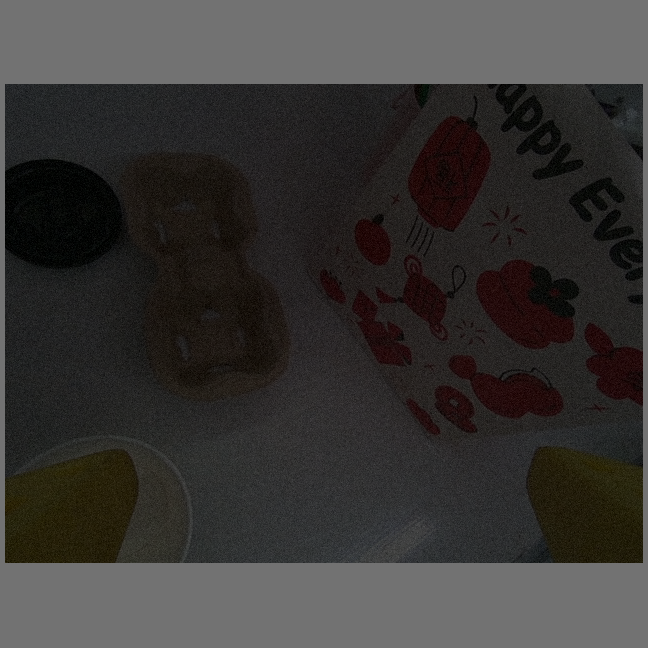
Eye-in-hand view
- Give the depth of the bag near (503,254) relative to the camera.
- About 219 millimeters.
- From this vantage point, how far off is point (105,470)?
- About 83 millimeters.
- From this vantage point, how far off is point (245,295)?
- About 330 millimeters.
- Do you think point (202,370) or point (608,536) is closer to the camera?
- Point (608,536).
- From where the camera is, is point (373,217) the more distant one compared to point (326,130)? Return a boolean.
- False
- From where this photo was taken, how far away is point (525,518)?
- About 384 millimeters.
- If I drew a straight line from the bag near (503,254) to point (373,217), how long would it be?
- About 100 millimeters.
